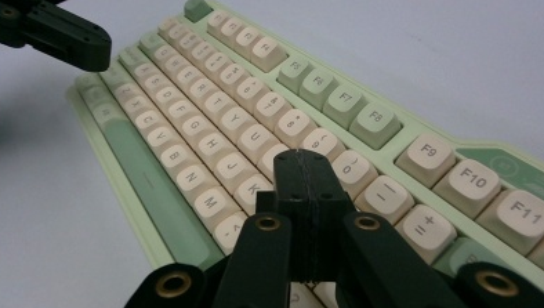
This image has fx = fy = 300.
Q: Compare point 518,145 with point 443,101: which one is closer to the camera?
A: point 518,145
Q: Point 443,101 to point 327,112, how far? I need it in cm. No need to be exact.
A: 8 cm
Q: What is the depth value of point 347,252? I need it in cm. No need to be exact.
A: 6 cm
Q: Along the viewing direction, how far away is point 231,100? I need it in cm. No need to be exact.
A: 17 cm
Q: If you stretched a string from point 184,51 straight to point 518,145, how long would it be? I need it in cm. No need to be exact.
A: 21 cm
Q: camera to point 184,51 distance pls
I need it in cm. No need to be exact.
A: 21 cm
